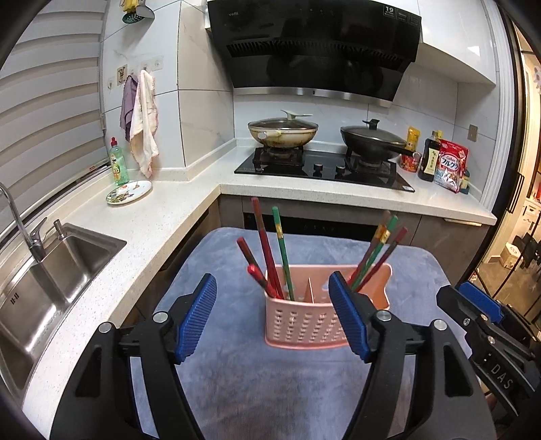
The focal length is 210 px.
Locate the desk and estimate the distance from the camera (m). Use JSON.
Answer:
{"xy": [271, 389], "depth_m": 0.239}

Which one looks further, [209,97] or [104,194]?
[209,97]

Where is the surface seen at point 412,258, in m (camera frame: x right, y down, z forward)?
(0.399, 0.110, 0.482)

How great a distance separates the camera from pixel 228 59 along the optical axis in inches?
31.76

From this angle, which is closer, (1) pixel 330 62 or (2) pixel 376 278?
(2) pixel 376 278

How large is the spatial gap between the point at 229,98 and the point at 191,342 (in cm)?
122.5

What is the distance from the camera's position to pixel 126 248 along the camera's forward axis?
416mm

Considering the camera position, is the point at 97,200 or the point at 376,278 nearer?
the point at 376,278

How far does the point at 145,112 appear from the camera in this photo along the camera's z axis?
1.934 feet

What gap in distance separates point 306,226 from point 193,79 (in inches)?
29.20

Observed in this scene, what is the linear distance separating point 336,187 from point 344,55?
0.653 meters

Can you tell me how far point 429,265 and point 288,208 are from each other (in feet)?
1.684

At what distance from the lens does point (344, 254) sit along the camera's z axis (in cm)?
51.0

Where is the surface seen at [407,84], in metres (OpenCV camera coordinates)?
(0.799, -0.795, 0.831)

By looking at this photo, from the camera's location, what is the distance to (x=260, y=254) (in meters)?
0.506

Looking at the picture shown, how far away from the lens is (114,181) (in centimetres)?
78.5

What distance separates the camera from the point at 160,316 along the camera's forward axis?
0.234 ft

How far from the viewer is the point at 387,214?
0.798 feet
